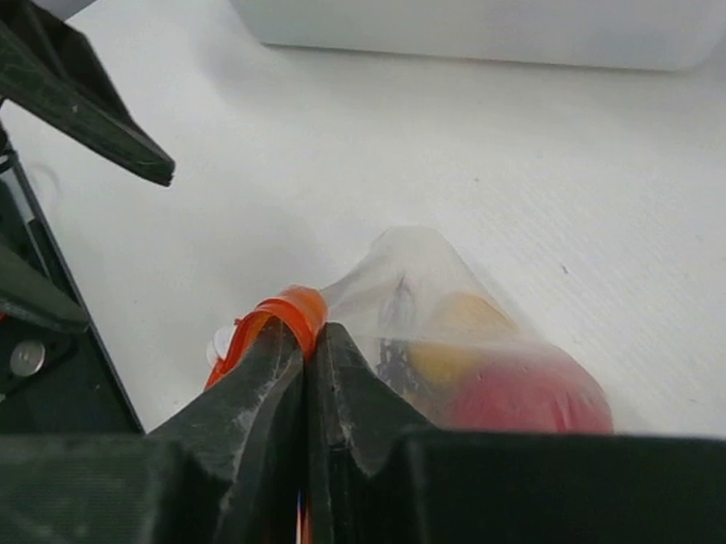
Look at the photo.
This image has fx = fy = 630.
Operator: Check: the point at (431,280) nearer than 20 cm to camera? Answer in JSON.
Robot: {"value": false}
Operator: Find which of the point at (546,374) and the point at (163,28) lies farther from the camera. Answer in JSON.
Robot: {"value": "point at (163,28)"}
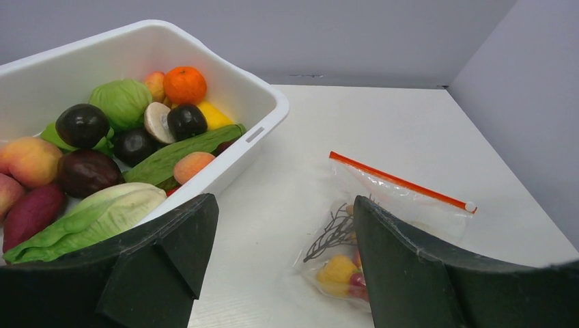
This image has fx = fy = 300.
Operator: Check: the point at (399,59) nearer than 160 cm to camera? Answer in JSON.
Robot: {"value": true}
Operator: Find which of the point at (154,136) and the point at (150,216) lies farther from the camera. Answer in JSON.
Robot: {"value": "point at (154,136)"}
